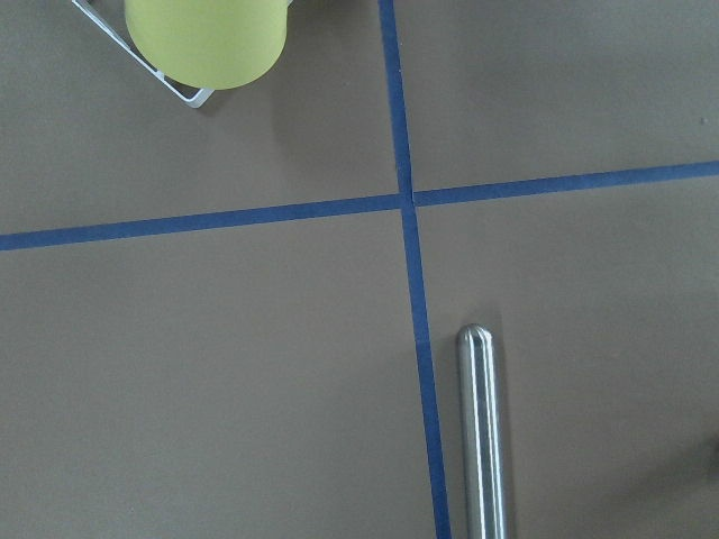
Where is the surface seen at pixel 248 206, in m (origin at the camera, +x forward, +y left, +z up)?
(0.330, 0.070, 0.042)

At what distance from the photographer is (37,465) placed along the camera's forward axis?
325mm

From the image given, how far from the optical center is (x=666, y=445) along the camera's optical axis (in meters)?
0.348

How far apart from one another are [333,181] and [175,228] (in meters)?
0.103

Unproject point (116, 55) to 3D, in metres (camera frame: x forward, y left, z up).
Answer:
(0.324, 0.152, 0.135)

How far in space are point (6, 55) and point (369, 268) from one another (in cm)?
26.1

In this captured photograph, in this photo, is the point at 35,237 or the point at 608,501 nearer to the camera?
the point at 35,237

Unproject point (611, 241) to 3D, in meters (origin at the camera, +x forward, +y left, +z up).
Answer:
(0.344, -0.166, 0.020)

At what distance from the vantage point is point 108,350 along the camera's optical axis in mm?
326

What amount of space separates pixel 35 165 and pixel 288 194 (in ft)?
0.513

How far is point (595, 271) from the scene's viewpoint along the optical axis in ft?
1.128

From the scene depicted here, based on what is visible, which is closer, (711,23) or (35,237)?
(35,237)

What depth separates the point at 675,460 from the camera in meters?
0.349

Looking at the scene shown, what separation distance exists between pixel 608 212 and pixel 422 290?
0.133 meters

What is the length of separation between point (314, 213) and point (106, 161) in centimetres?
13.3

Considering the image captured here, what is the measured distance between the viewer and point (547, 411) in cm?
34.3

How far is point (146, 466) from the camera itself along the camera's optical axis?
32.8 cm

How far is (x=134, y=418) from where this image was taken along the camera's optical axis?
328 mm

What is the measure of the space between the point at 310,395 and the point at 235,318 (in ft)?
0.226

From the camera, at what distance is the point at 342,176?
334mm
